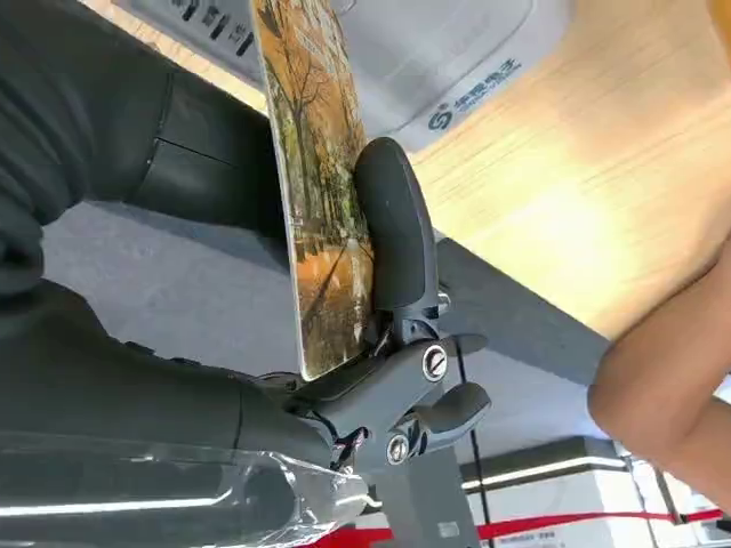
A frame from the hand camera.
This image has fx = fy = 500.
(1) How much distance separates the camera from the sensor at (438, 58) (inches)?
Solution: 5.8
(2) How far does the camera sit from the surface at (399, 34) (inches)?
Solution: 5.4
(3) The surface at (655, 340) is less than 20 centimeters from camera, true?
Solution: No.
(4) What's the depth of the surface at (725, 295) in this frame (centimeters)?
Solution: 33.4
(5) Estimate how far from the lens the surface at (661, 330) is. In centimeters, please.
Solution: 39.8
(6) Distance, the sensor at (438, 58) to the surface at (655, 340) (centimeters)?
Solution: 36.4
